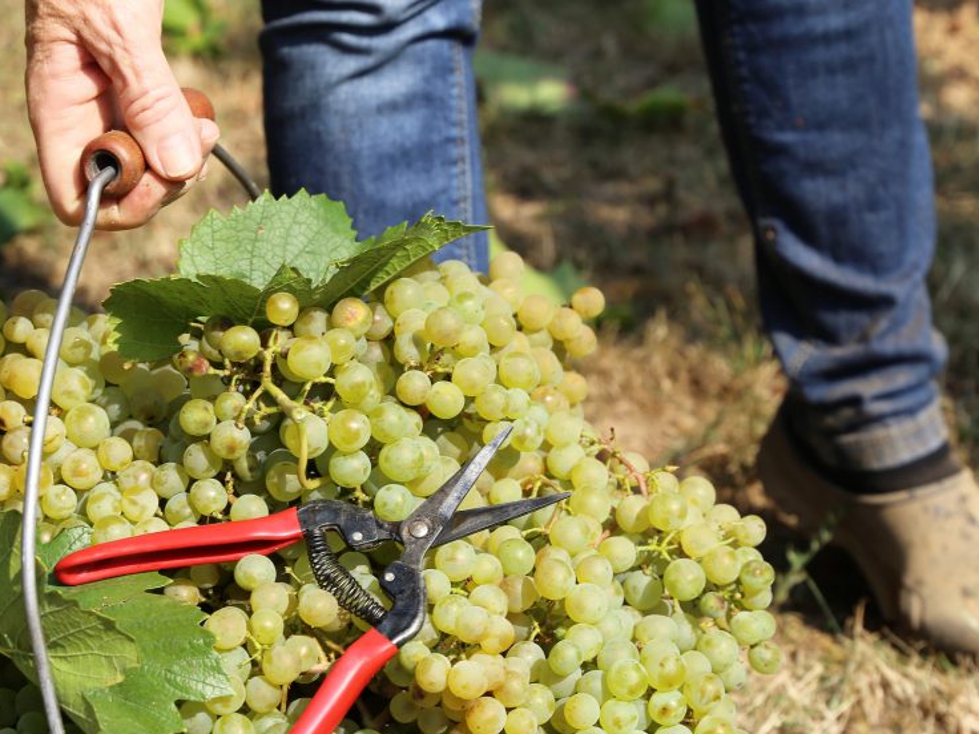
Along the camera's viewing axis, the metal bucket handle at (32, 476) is 75 cm out.
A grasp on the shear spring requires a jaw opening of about 1 cm.
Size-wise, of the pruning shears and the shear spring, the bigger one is the pruning shears.
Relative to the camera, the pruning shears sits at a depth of 82 cm.
